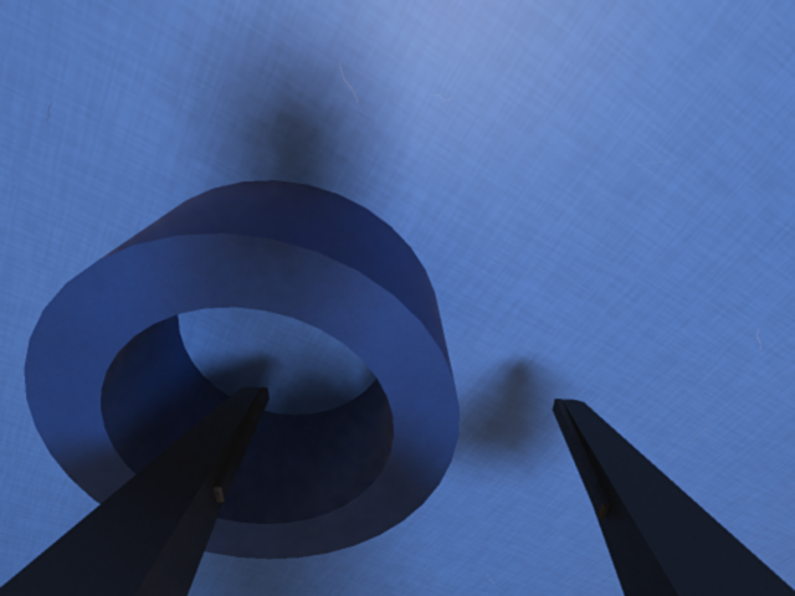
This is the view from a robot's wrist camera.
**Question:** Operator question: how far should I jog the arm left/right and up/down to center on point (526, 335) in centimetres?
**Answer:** right by 4.2 centimeters, up by 0.2 centimeters

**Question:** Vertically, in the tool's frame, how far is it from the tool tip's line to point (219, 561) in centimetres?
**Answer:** down by 13.0 centimeters

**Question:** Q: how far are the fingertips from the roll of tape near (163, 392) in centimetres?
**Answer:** 8.1 centimeters

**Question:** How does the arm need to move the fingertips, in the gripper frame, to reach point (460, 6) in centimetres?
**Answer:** right by 1.1 centimeters, up by 10.3 centimeters, forward by 3.1 centimeters

